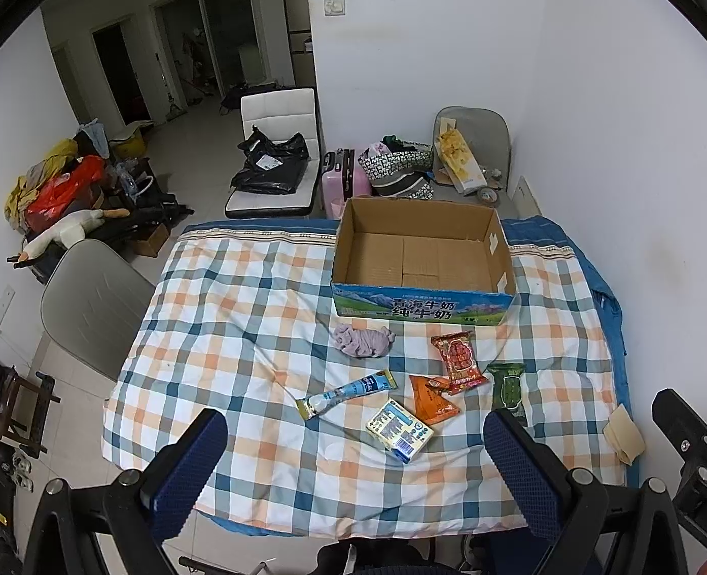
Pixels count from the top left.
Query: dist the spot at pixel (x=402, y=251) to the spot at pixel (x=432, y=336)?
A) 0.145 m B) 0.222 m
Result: B)
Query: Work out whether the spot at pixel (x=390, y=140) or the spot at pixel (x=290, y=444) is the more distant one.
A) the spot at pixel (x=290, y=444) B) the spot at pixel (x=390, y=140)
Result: B)
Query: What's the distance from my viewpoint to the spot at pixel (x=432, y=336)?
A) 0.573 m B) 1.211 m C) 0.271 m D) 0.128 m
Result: A)
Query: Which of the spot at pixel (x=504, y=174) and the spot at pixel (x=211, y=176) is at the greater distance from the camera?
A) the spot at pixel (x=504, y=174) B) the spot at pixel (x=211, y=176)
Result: B)
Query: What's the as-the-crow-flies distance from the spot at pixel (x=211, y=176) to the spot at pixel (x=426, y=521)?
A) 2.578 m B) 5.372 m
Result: A)
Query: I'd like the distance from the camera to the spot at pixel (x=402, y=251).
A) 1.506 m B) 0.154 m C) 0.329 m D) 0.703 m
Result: D)
